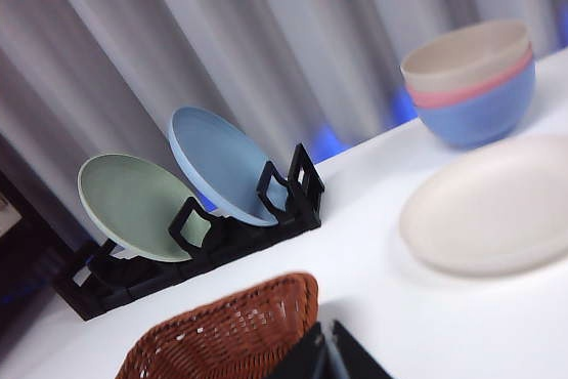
Do you need to move left to be aligned with the reddish-brown wicker basket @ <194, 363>? yes
distance from fingertips to the cream oval plate @ <522, 199> in meters? Just the number. 0.388
How far above or below the gripper's pointing line is the reddish-brown wicker basket in the wrist camera image in meters? 0.205 down
